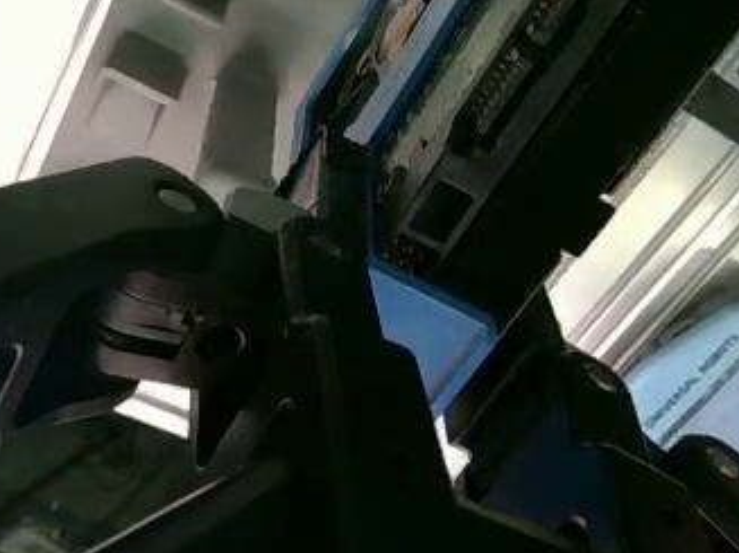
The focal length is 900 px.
depth of the spot at pixel column 190, row 296 11 cm
Camera-to-spot at pixel column 238, row 165 range? 34 cm
Quick one: depth of the spot at pixel column 627, row 330? 57 cm
Seen from the camera, which is farther off, the spot at pixel column 299, row 89 or the spot at pixel column 491, row 328? the spot at pixel column 299, row 89
